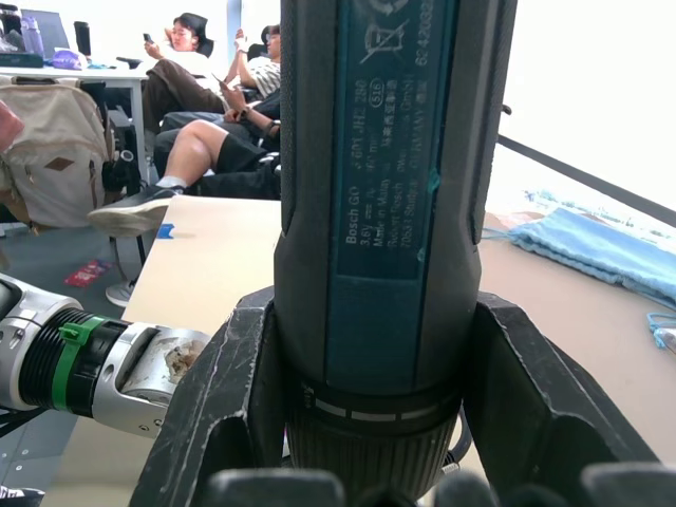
How far is the surface at (415, 440) from where the picture was taken? Use mm. -> 76 millimetres
How far off is the surface at (337, 317) from whoever took this picture? Use mm. -> 67 millimetres
Is the surface at (616, 200) less than 1600 millimetres away from where the picture was taken? True or false? -> true
please estimate depth for the surface at (83, 87)
Use mm. -> 1101 millimetres
Of the two, the surface at (545, 224) and the surface at (280, 315), which one is farther back? -> the surface at (545, 224)
